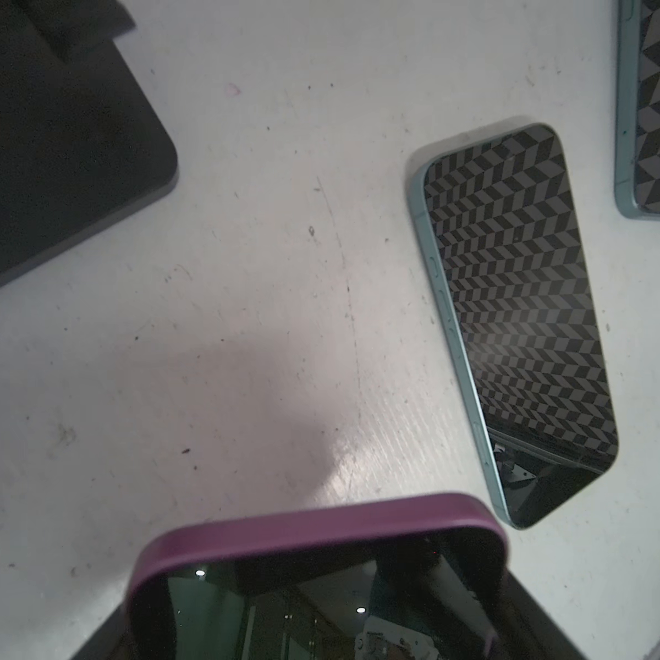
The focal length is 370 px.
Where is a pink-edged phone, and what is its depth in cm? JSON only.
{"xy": [209, 587], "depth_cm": 6.3}
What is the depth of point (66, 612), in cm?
10.6
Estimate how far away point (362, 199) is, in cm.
13.2
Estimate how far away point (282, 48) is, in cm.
12.0
